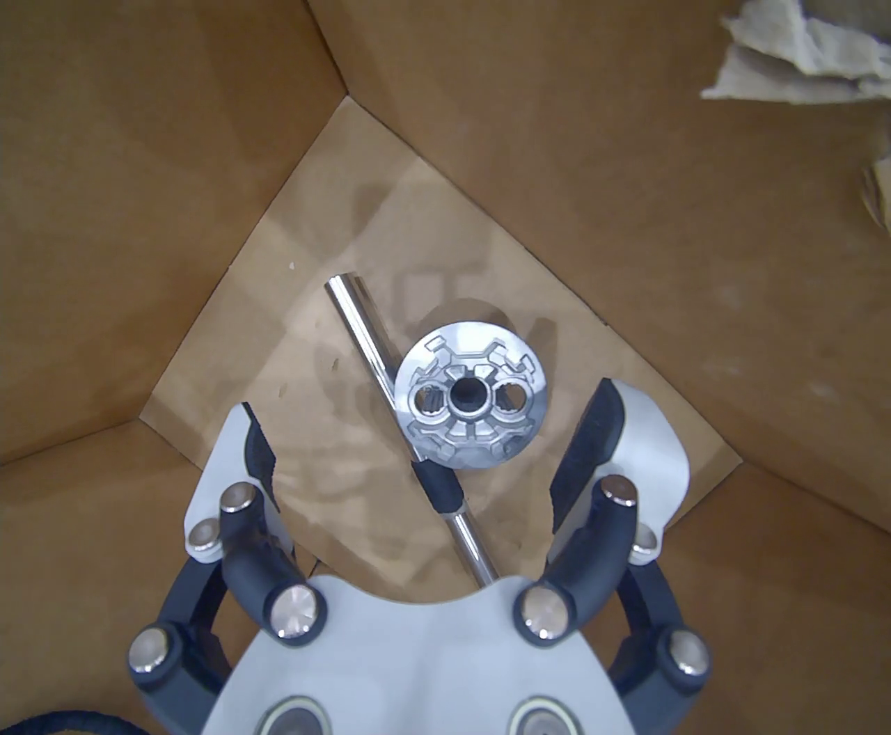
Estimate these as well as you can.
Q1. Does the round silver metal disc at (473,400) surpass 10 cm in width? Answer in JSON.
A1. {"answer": false}

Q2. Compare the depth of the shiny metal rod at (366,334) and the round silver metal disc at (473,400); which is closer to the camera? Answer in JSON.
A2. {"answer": "round silver metal disc"}

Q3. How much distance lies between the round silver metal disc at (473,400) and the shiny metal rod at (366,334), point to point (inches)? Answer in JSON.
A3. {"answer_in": 2.9}

